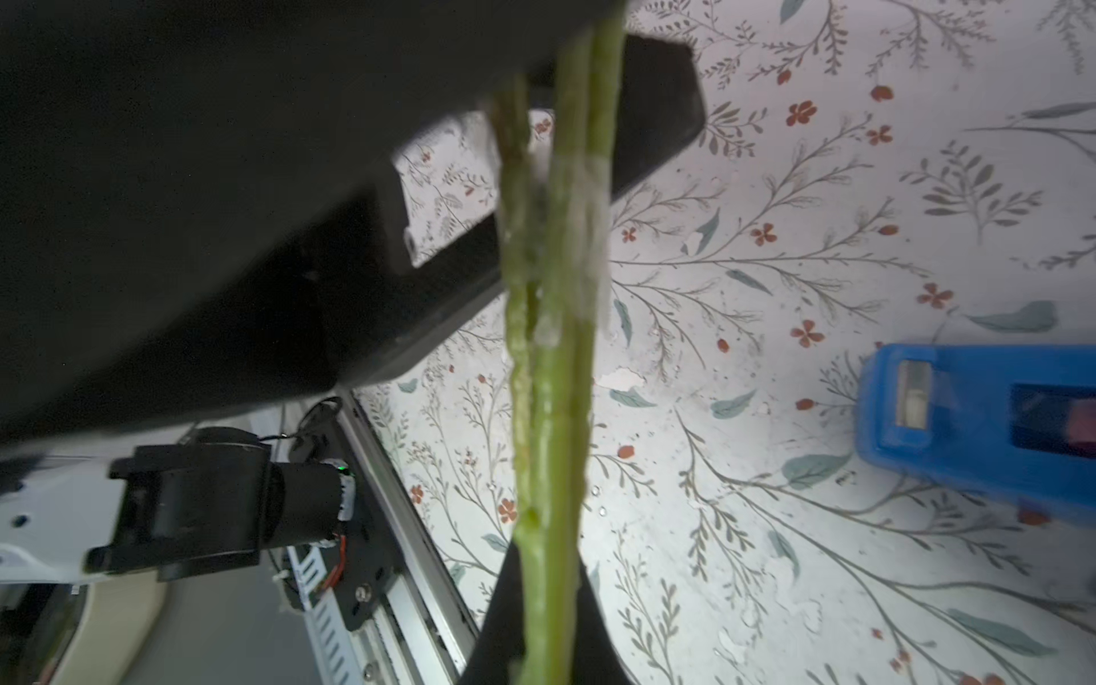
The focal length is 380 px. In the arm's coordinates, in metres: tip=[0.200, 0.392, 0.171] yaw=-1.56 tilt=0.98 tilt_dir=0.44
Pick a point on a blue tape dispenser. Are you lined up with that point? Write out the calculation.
Blue tape dispenser: pixel (972, 415)
Spot straight below the gripper: (688, 528)
Error right in the image ≈ 0.118 m
Error up in the image ≈ 0.042 m
Image right, in the arm's axes = (cos(yaw), sin(yaw)) = (cos(-1.56), sin(-1.56)) = (0.011, -1.000)
Image up, in the arm's axes = (-sin(yaw), cos(yaw)) = (1.000, 0.011)
Move = error right · image right + error up · image up = 0.118 · (0.011, -1.000) + 0.042 · (1.000, 0.011) = (0.043, -0.118) m
New position = tip + move = (0.200, 0.392) + (0.043, -0.118) = (0.243, 0.274) m
Distance to move = √(0.043² + (-0.118)²) = 0.126 m
Lined up (within 0.02 m)? 0.126 ≥ 0.02, so no
